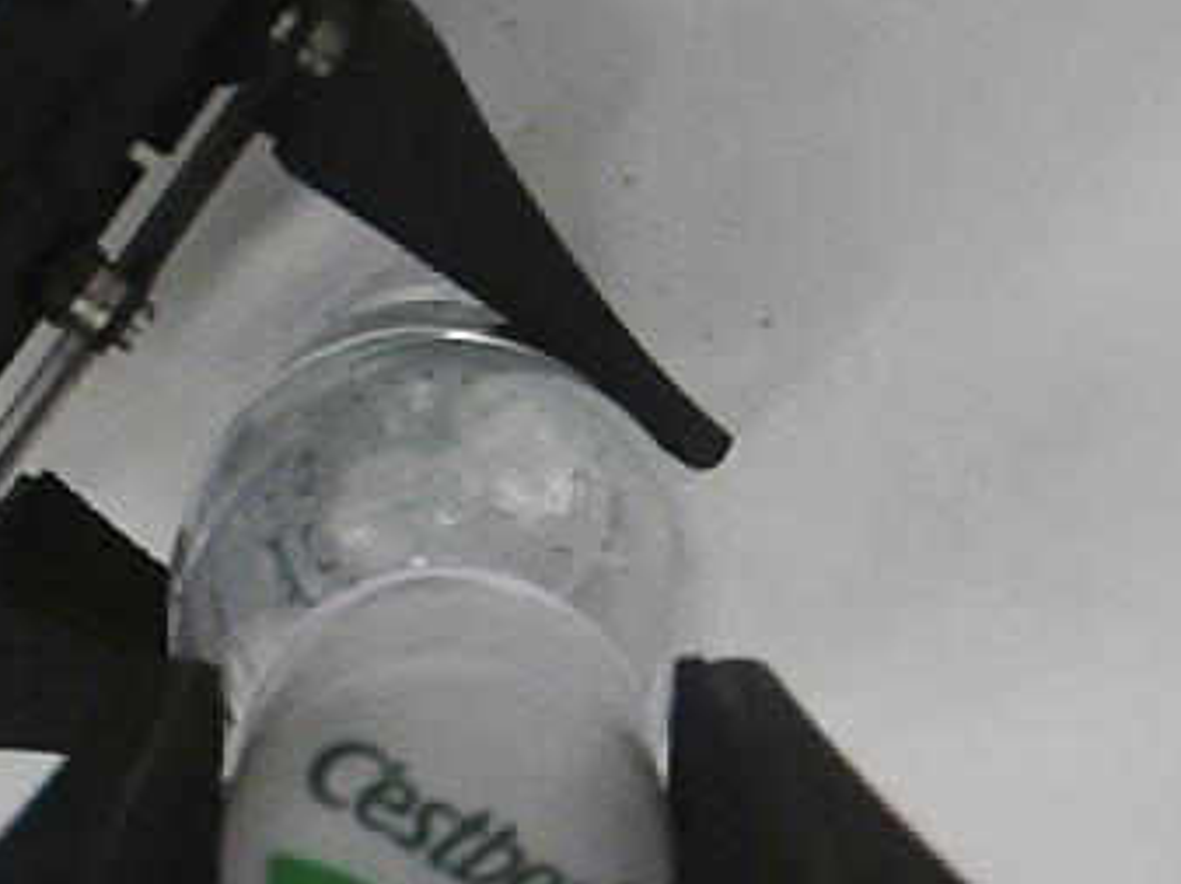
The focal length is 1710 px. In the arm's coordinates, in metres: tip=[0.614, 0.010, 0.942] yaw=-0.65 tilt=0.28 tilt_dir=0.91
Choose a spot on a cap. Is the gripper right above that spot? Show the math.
Cap: pixel (445, 864)
Where the gripper would land: (453, 791)
Gap right in the picture ≈ -0.001 m
Gap up in the picture ≈ -0.001 m
Picture right, in the arm's axes = (cos(yaw), sin(yaw)) = (cos(-0.65), sin(-0.65)) = (0.796, -0.605)
Picture up, in the arm's axes = (-sin(yaw), cos(yaw)) = (0.605, 0.796)
Move = gap right × picture right + gap up × picture up = -0.001 × (0.796, -0.605) + (-0.001) × (0.605, 0.796) = (-0.001, 0.000) m
Goal = tip + move = (0.614, 0.010) + (-0.001, 0.000) = (0.613, 0.010) m
Distance to move = √((-0.001)² + 0.000²) = 0.001 m
Lined up (within 0.02 m)? 0.001 < 0.02, so yes
